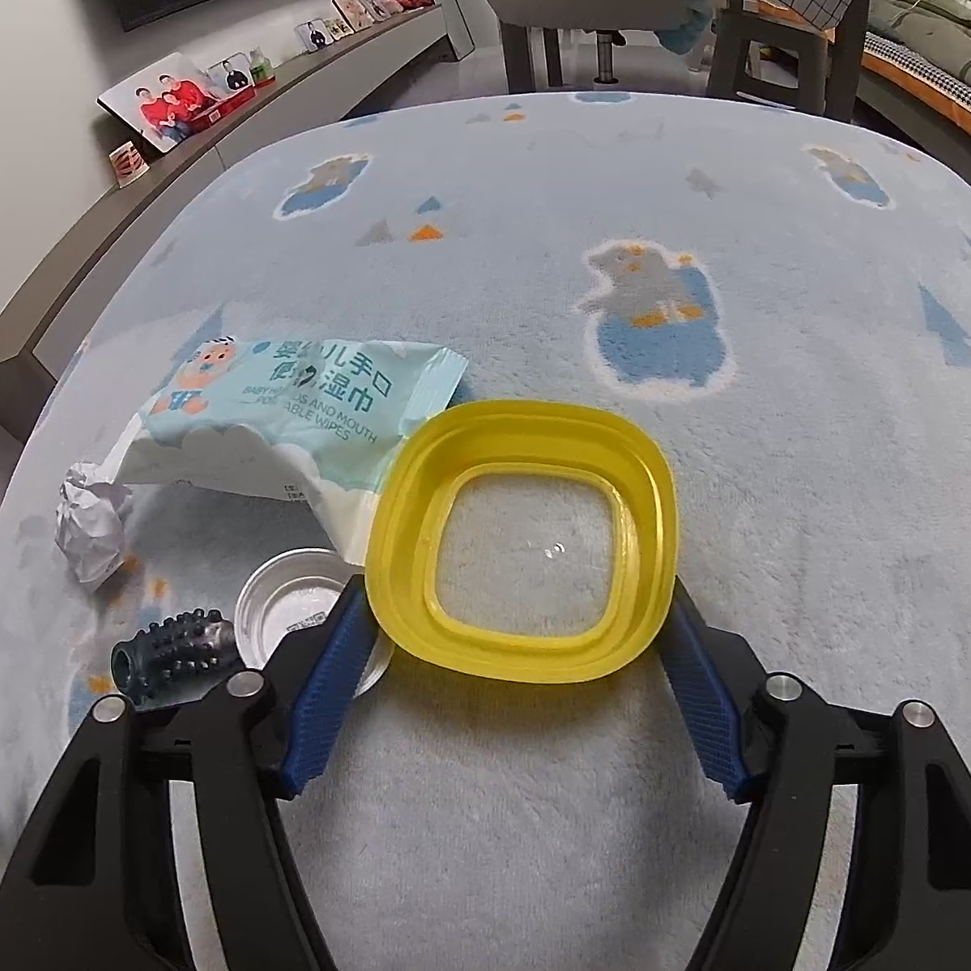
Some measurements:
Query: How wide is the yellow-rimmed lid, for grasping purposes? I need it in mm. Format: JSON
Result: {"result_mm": 74}
